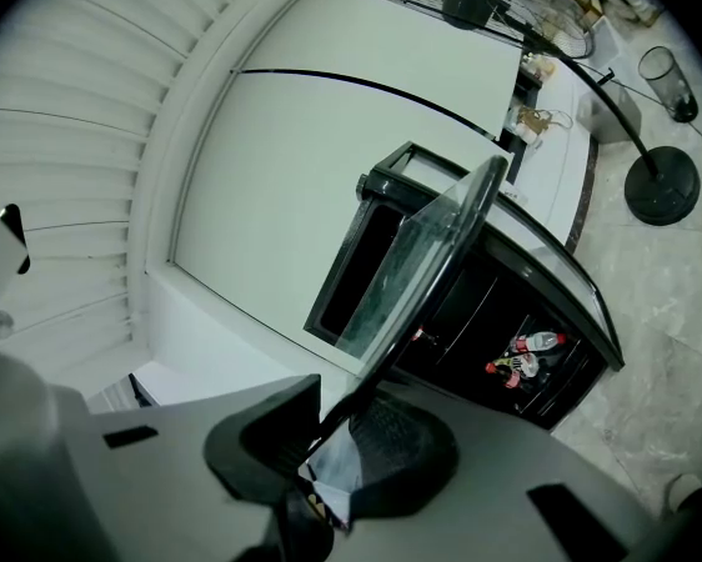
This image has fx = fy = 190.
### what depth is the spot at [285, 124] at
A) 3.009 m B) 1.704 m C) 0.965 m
C

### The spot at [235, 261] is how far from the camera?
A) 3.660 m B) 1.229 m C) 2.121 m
B

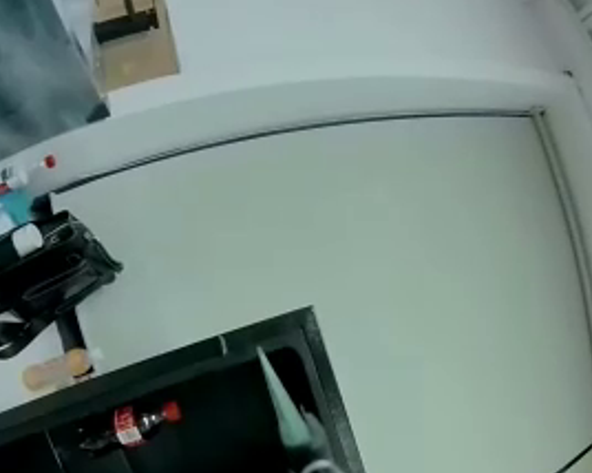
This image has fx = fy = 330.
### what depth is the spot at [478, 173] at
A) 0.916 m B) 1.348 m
B

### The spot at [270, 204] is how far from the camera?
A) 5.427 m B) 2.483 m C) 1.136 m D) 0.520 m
C

